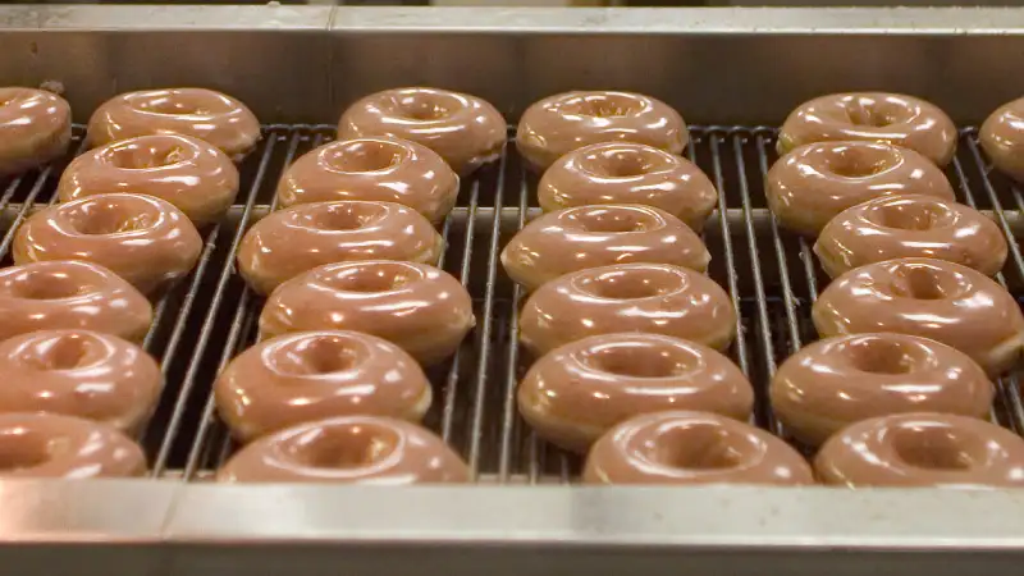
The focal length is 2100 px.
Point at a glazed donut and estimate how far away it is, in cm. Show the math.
Location: (347, 455)
Opposite edges: (219, 470), (457, 455)
Span in pixels = √((457 − 219)² + (470 − 455)²) = 238 px
True span ≈ 8.8 cm
Distance from the camera = focal length × true span / span in pixels = 2100 × 8.8 / 238 = 77.6 cm
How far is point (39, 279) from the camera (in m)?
0.89
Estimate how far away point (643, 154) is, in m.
1.01
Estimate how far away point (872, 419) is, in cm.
79.6
